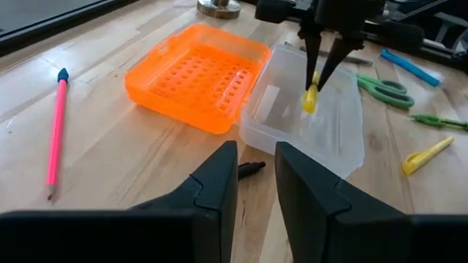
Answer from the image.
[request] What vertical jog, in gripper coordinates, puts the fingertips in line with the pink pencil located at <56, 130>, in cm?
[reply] The gripper's vertical error to the pink pencil located at <56, 130>, expressed in its own frame, is 5.7 cm down.
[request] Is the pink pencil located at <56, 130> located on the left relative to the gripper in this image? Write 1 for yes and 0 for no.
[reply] 1
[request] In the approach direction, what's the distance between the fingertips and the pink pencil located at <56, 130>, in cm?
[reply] The pink pencil located at <56, 130> is 14.8 cm ahead.
